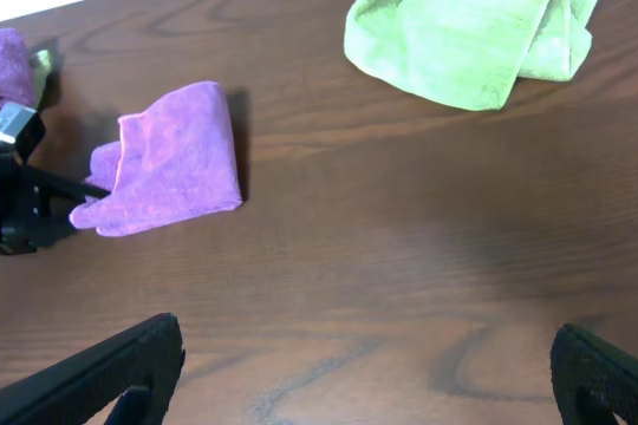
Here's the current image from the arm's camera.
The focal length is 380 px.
(1) Determine the left-right offset of the purple cloth located at [164, 170] from the fingertips. Answer in m.
Solution: 0.190 left
(2) How far past the fingertips, in the pointing direction, is the purple cloth located at [164, 170] (m)? Digits only.
Solution: 0.269
(3) In the direction the gripper is pointing, how far off is the green cloth located at [451, 48] (m)? Digits only.
Solution: 0.320
(4) which way to nudge the arm for the green cloth located at [451, 48], left or right
Solution: right
